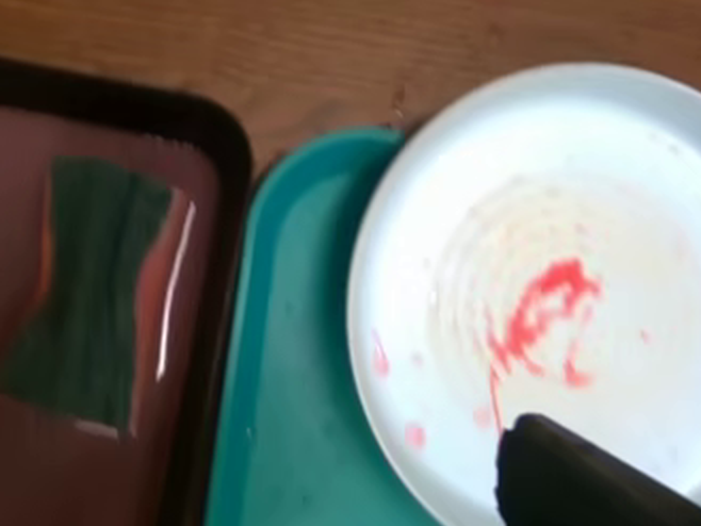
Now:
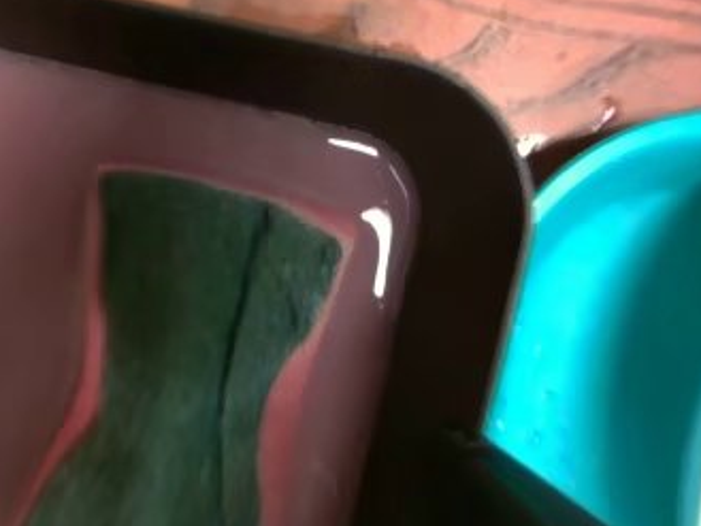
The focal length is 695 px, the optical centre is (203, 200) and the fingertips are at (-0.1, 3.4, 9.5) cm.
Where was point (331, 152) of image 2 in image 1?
[173, 155]
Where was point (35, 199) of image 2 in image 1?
[12, 186]
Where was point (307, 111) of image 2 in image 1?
[160, 132]
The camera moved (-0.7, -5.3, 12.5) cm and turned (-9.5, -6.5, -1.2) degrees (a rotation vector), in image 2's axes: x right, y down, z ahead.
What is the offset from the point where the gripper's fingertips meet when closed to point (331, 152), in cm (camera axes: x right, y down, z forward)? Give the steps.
Match in image 1: (173, 155)
Lens distortion: small
Corrected for the turn = (173, 155) rotated by (9.5, 6.5, 1.2) degrees = (255, 37)
Shift in y = 37 - 152 = -115 px
Pixels from centre = 37 - 200 = -163 px
Depth = (focal length · move down - pixels from centre · move ahead) / shift = (695 · (-5.3) - (-163) · 12.5) / (-115) = (-3683.5 - (-2037.5)) / (-115) = -1646 / (-115) = 14.3 cm
Right of the camera = (x - centre x) · depth / focal length = (331 - 203) · 14.3 / 695 = 2.6 cm
Down from the camera = (y - centre y) · depth / focal length = (152 - 200) · 14.3 / 695 = -1.0 cm
Offset = (right, down, depth) - fingertips = (2.6, -1.0, 14.3) - (-0.1, 3.4, 9.5) = (2.7, -4.4, 4.8) cm
Between the fingers? no
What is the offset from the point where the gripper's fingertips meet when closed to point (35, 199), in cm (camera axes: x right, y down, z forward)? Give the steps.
Match in image 1: (12, 186)
Lens distortion: small
Corrected for the turn = (12, 186) rotated by (9.5, 6.5, 1.2) degrees = (94, 68)
Shift in y = 68 - 199 = -131 px
Pixels from centre = 68 - 200 = -132 px
Depth = (focal length · move down - pixels from centre · move ahead) / shift = (695 · (-5.3) - (-132) · 12.5) / (-131) = (-3683.5 - (-1650)) / (-131) = -2033.5 / (-131) = 15.5 cm
Right of the camera = (x - centre x) · depth / focal length = (35 - 203) · 15.5 / 695 = -3.7 cm
Down from the camera = (y - centre y) · depth / focal length = (199 - 200) · 15.5 / 695 = 0.0 cm
Offset = (right, down, depth) - fingertips = (-3.7, 0.0, 15.5) - (-0.1, 3.4, 9.5) = (-3.6, -3.4, 6.0) cm
Between the fingers? no
